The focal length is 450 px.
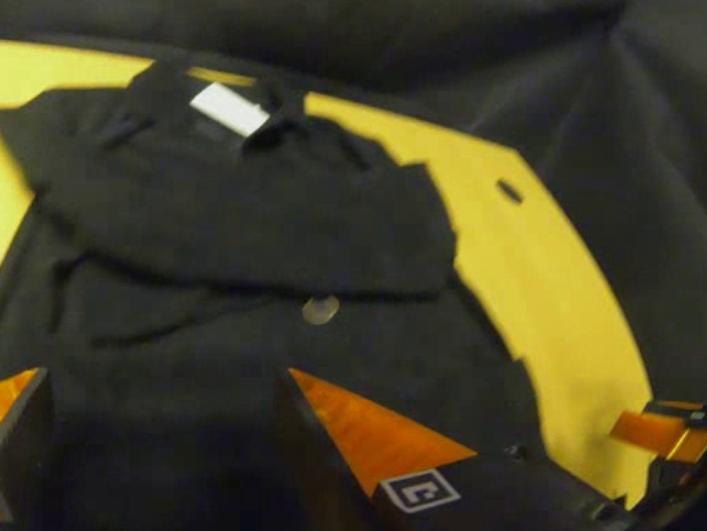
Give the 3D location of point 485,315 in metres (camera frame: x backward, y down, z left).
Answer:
(-0.340, 0.047, -0.109)

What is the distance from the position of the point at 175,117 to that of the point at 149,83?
0.069 metres

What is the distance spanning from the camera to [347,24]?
0.583 meters

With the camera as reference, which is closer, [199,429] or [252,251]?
[199,429]

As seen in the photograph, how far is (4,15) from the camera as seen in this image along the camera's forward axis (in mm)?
360

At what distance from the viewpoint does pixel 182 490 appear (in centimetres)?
15.8

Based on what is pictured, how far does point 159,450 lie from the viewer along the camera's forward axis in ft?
0.545

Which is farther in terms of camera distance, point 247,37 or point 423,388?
point 247,37

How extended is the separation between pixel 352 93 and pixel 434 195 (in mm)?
415

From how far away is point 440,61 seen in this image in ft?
2.286

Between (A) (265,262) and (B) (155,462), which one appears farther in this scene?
(A) (265,262)

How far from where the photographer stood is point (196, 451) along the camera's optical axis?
17.5cm

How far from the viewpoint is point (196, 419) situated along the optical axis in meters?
0.185

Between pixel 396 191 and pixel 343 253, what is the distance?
0.379ft

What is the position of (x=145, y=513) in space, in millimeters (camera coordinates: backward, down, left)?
(-142, 123, 70)

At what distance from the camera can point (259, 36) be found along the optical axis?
558 mm

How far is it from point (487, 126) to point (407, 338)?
74.4 centimetres

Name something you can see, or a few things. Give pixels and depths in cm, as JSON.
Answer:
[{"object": "collar tag", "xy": [229, 108], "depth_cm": 37.4}, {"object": "shirt", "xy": [243, 301], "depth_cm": 23.6}]
